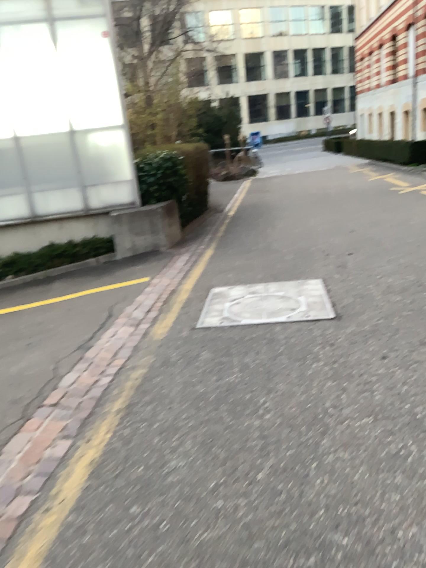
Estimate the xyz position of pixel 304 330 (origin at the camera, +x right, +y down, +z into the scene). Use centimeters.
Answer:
(68, 39, 353)

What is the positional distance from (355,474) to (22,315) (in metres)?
3.83

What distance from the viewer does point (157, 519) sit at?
189 centimetres

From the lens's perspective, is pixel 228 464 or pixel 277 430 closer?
pixel 228 464

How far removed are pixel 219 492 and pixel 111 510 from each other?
1.50 ft

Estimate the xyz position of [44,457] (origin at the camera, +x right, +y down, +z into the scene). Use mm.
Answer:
(-837, 895, 2373)

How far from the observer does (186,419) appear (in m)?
2.58

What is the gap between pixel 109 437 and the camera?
249cm

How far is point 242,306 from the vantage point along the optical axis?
4.14 meters

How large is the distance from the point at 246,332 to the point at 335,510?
1.87m

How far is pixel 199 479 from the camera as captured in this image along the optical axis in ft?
6.86

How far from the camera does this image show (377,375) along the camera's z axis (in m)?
2.76

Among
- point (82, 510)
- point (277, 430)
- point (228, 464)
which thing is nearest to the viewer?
point (82, 510)

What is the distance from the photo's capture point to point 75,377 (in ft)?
10.4

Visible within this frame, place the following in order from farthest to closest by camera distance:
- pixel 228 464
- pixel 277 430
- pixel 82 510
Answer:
pixel 277 430 > pixel 228 464 > pixel 82 510

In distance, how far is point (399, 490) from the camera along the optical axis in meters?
1.87

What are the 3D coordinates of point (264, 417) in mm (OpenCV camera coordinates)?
(273, 731, 2494)

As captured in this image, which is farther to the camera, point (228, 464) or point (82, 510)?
point (228, 464)

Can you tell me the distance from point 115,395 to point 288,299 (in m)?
1.85

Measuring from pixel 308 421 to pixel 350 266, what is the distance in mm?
2771

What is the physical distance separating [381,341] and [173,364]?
141 centimetres

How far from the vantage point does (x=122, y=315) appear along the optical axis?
14.2ft
